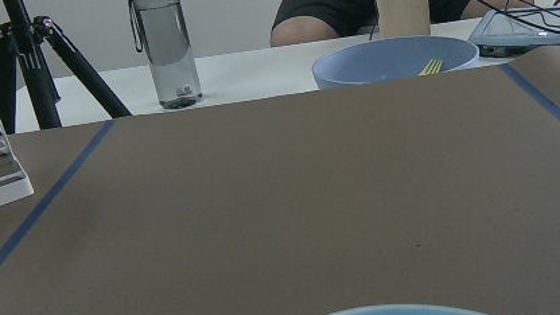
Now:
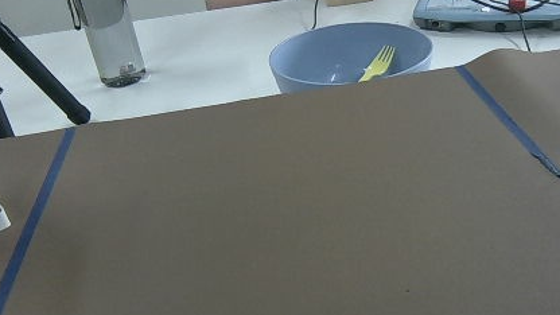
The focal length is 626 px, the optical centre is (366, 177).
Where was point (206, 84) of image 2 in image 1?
hidden
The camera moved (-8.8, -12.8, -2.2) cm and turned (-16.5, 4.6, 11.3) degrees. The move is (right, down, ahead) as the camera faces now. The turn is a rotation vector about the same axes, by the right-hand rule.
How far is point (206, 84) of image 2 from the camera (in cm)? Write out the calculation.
Match in image 1: hidden, so can't triangulate
Depth ≈ 82.4 cm
